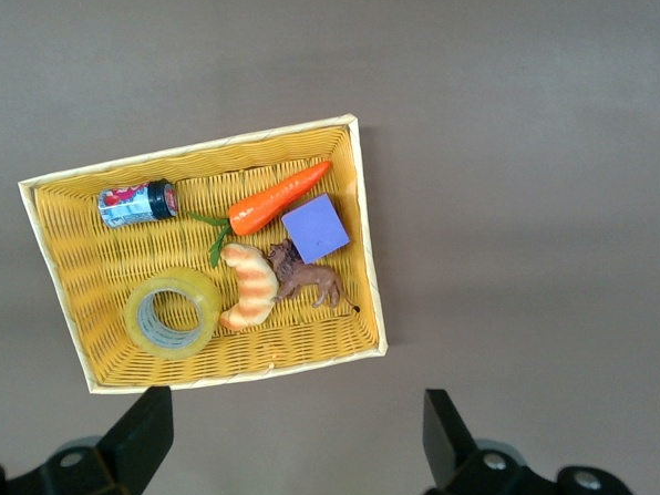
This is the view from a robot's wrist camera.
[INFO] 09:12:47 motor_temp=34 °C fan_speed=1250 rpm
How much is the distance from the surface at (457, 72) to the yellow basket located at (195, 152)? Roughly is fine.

33 centimeters

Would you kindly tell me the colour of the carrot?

The carrot is orange with a green top.

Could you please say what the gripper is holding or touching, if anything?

The gripper doesn't appear to be holding or touching anything.

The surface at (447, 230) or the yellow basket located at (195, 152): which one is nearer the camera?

the yellow basket located at (195, 152)

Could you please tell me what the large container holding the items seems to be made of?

It seems to be made of woven wicker.

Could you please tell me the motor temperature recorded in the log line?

The recorded motor temperature is 34 °C.

